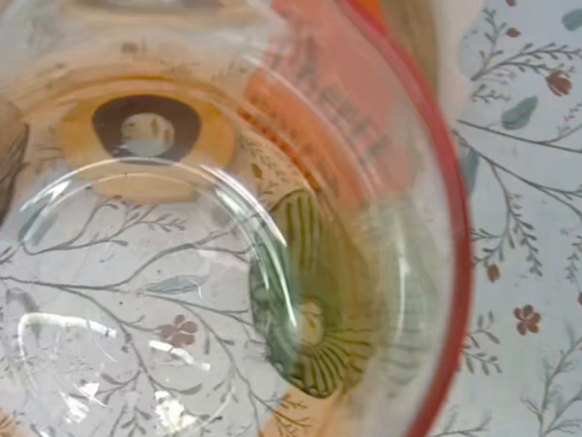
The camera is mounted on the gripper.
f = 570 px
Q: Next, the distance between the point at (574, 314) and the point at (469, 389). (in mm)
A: approximately 80 mm
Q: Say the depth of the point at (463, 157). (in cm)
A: approximately 40.0 cm
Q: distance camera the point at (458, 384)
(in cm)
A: approximately 35.1 cm
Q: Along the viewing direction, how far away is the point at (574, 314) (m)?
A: approximately 0.383 m
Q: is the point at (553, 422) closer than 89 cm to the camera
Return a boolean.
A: true
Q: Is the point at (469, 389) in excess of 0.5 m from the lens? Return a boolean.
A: false
